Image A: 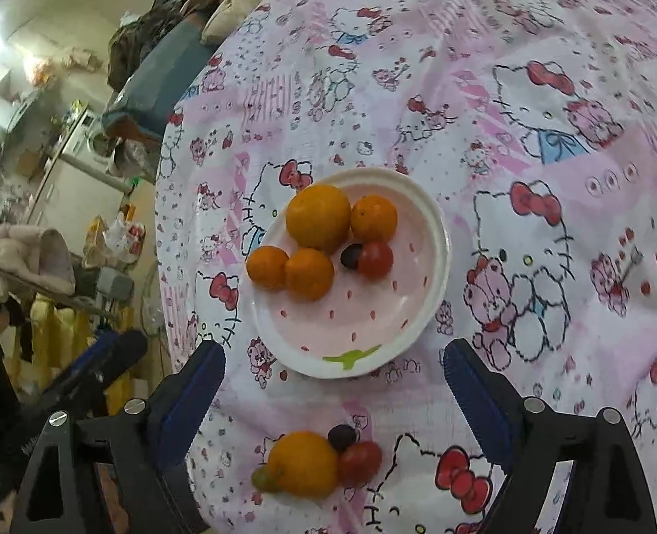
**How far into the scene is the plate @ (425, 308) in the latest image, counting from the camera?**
8.5 inches

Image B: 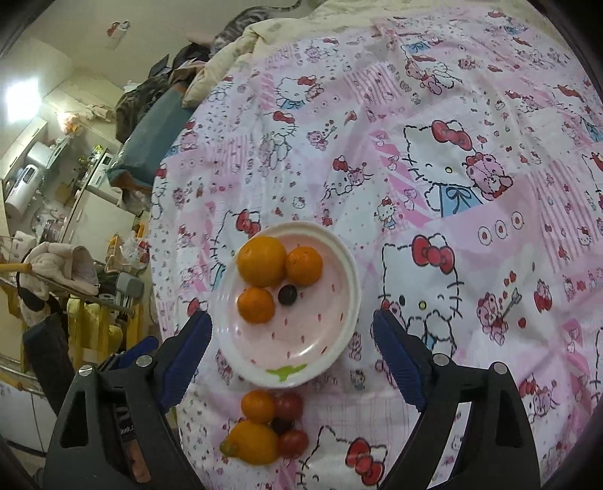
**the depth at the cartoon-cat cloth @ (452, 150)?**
8.0 inches

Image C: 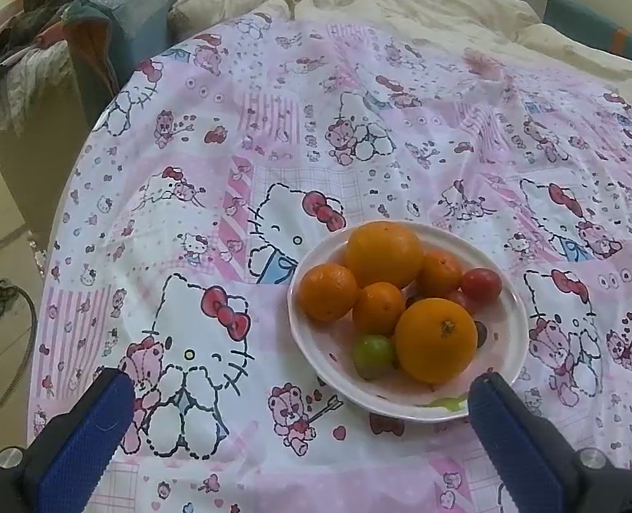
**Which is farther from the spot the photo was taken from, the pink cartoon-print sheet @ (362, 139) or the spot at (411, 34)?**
The spot at (411, 34)

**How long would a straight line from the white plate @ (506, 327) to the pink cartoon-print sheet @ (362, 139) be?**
11.0 inches

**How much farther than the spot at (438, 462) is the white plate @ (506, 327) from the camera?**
2.6 inches

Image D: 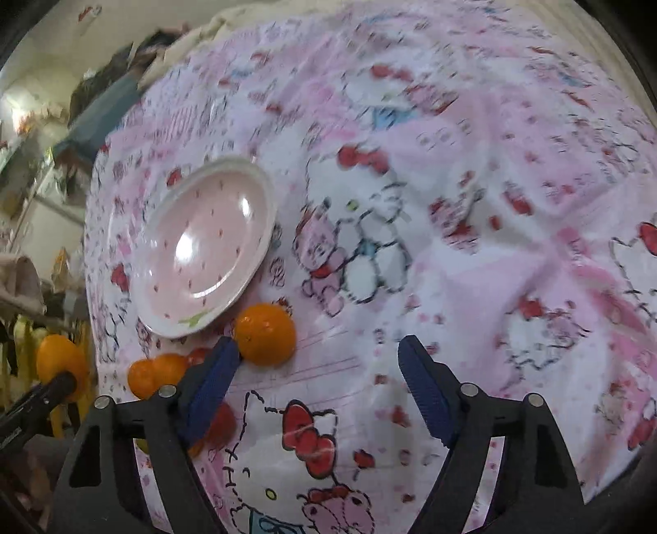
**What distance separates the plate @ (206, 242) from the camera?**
9.7 inches

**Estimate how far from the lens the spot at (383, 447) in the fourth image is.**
4.4 inches

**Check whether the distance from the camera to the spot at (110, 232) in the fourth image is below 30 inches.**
Yes

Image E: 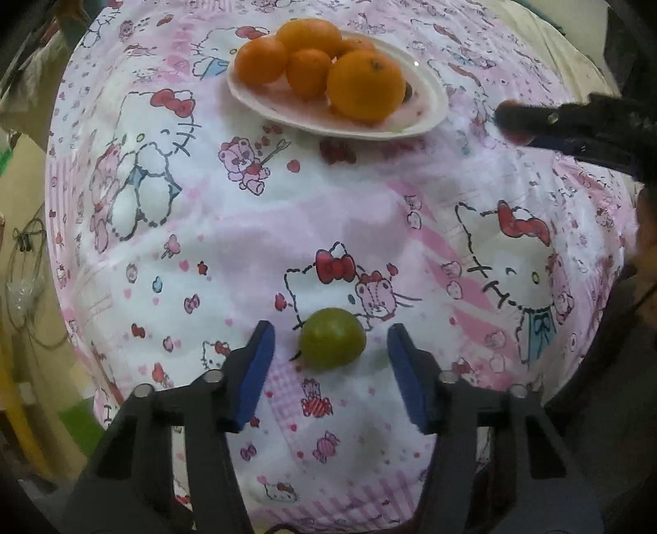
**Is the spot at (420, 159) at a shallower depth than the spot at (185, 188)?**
No

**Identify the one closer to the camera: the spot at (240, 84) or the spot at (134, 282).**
The spot at (134, 282)

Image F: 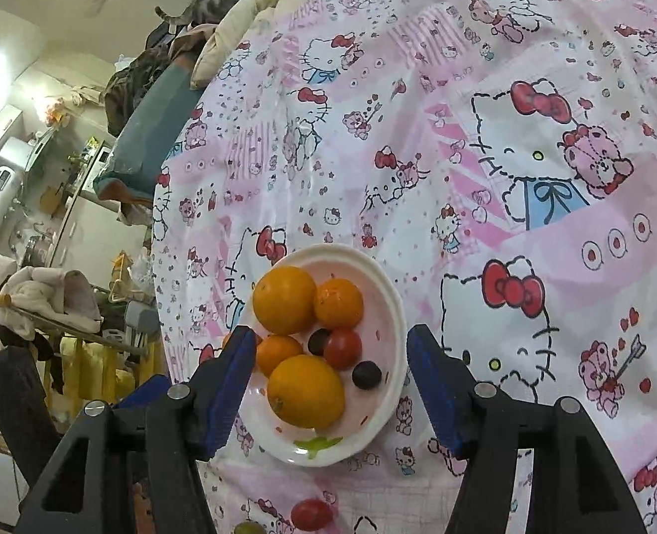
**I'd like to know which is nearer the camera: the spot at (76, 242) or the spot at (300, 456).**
The spot at (300, 456)

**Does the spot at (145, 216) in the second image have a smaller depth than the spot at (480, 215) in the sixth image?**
No

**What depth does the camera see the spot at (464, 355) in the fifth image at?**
5.0 inches

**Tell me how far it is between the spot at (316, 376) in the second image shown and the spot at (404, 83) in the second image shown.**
16.0 inches

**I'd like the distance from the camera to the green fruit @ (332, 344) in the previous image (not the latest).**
4.3 inches

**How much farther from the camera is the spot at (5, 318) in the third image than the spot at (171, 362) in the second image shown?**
28.8 inches

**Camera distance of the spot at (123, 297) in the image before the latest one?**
4.0 inches

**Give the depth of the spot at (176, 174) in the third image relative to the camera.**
14.9 inches

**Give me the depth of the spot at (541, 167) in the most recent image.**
6.9 inches

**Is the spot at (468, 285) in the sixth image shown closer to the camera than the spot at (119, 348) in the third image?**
Yes

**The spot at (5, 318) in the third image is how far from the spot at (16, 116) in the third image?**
22.7 inches

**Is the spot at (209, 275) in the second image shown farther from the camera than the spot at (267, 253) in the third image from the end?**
Yes

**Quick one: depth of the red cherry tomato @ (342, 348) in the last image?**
9.2 inches

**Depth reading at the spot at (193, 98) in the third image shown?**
17.9 inches

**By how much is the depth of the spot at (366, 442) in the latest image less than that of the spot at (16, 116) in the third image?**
13.4 inches

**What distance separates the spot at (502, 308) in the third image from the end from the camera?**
4.9 inches

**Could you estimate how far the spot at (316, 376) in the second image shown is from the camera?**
7.7 inches

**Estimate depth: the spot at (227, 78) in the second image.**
20.8 inches

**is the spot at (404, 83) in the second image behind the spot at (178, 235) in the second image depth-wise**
No

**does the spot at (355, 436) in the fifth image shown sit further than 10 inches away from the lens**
No

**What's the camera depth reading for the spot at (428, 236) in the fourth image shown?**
6.7 inches

